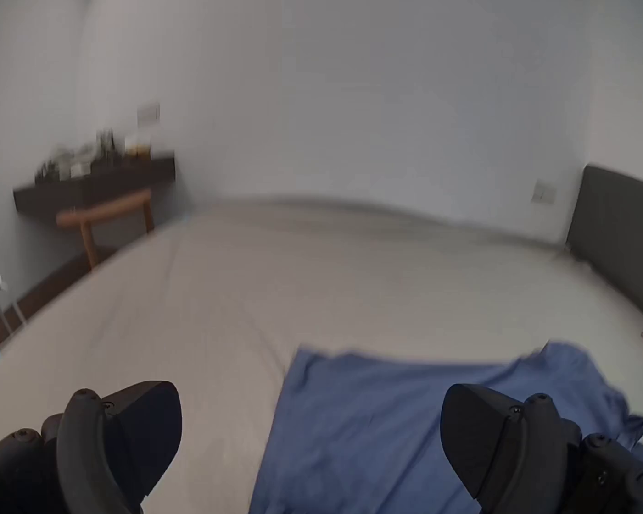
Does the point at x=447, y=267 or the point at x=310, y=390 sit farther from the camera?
the point at x=447, y=267
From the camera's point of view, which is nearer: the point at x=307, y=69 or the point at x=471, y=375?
the point at x=471, y=375
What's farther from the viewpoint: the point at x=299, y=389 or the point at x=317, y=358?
the point at x=317, y=358
